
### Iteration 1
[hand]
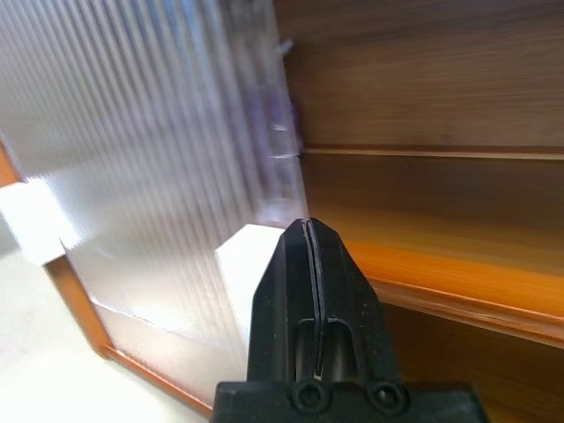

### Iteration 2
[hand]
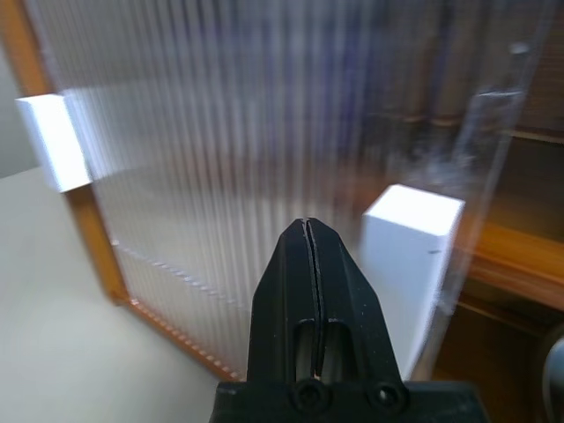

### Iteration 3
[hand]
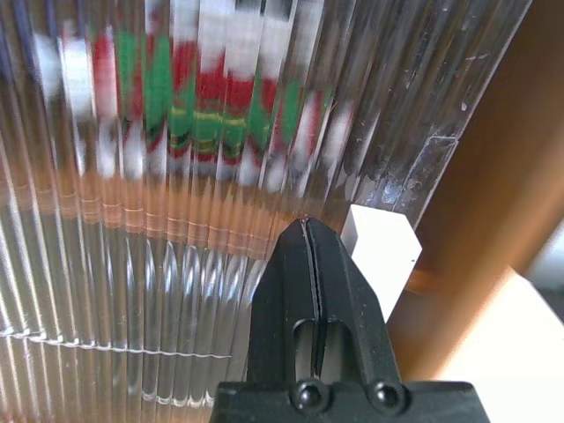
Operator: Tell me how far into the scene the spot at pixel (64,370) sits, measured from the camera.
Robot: 175mm.
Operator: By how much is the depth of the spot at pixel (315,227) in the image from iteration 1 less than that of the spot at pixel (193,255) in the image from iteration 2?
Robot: 100mm.
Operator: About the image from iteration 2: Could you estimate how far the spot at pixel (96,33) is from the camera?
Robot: 153mm.
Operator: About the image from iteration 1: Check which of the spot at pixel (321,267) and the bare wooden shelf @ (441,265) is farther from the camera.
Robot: The bare wooden shelf @ (441,265).
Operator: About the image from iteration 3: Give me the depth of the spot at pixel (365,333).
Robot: 67mm.
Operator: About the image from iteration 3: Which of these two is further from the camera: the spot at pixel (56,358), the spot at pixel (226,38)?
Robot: The spot at pixel (56,358).
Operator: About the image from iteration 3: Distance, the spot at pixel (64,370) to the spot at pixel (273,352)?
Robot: 164mm.
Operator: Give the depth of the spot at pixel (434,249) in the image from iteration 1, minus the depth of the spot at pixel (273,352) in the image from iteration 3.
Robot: 233mm.
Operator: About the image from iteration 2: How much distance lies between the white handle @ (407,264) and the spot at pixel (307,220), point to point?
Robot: 30mm.
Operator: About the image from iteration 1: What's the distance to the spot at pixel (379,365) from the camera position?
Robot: 65mm.
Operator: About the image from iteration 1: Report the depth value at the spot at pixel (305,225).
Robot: 97mm.
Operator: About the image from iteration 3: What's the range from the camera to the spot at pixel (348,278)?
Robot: 78mm.
